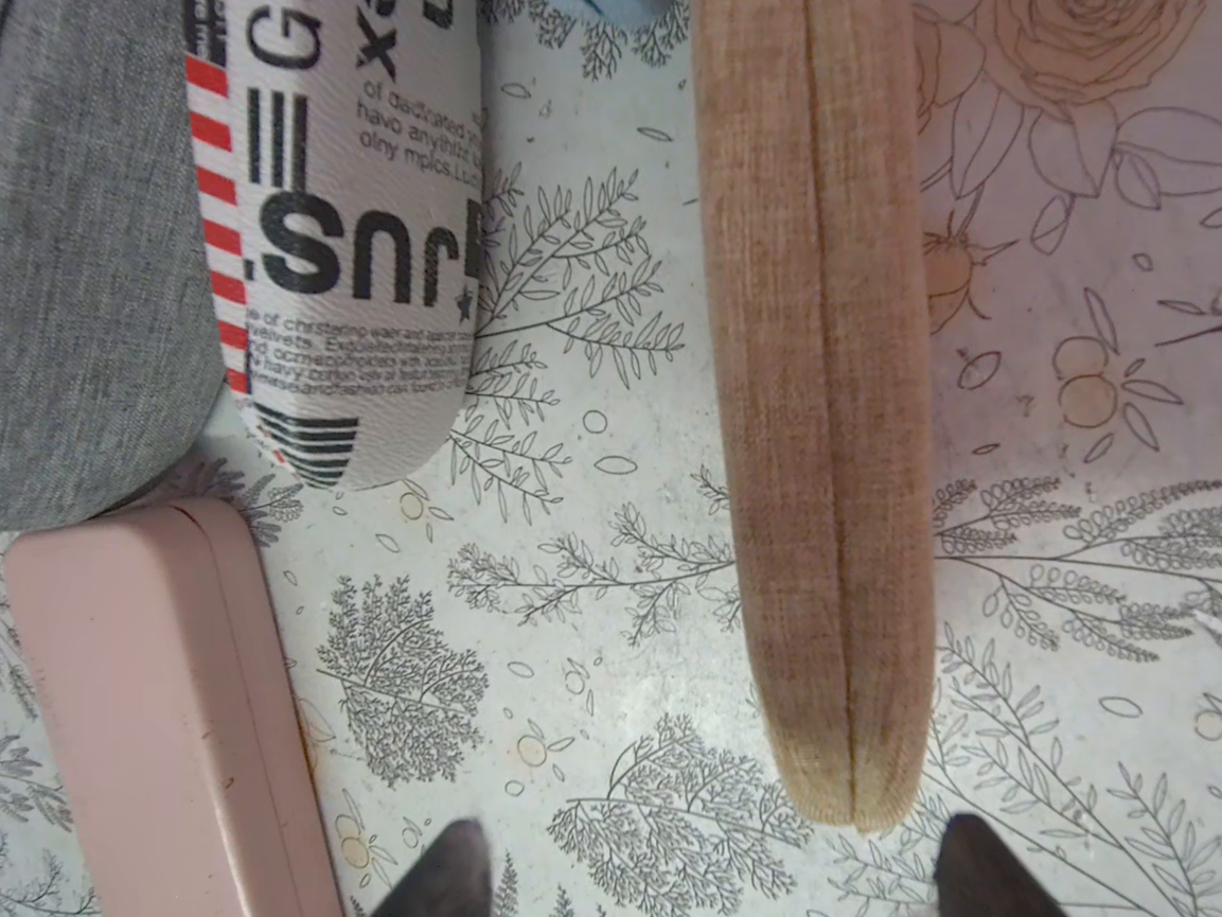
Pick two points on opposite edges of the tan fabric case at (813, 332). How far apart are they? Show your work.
True size ≈ 2.9 cm
Endpoints: (713, 338), (929, 327)
Apparent size = √((929 − 713)² + (338 − 327)²) = 216 px
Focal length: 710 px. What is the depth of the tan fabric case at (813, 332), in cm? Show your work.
Distance = focal length × true size / apparent size = 710 × 2.9 / 216 = 9.5 cm
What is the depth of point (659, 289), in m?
0.16
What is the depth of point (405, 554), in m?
0.19
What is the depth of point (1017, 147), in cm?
14.4
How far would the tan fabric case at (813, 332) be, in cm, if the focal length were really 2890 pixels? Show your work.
Distance = focal length × true size / apparent size = 2890 × 2.9 / 216 = 38.8 cm
